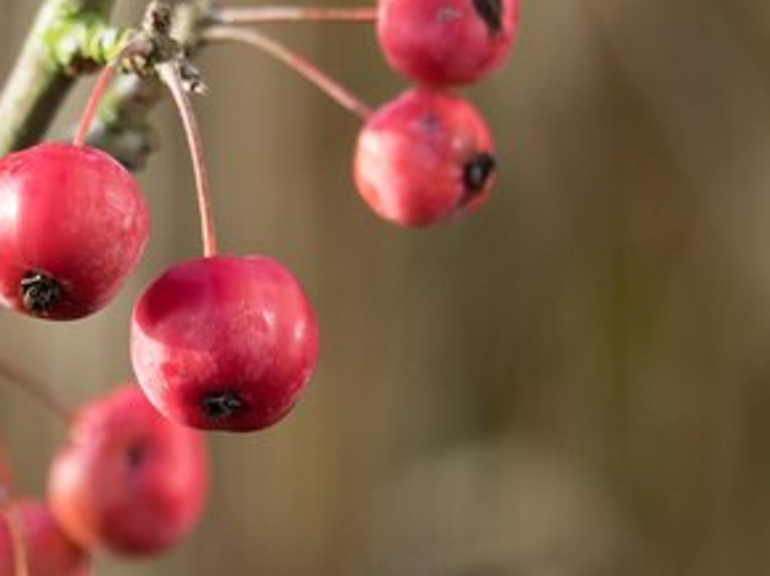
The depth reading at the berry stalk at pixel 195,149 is 0.212 metres.
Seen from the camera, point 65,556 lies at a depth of 0.278 metres.
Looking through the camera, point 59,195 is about 0.199 metres away.
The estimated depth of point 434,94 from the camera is 0.240 metres.
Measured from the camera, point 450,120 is 0.237 metres away.
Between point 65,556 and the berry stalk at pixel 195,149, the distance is 0.078 metres.
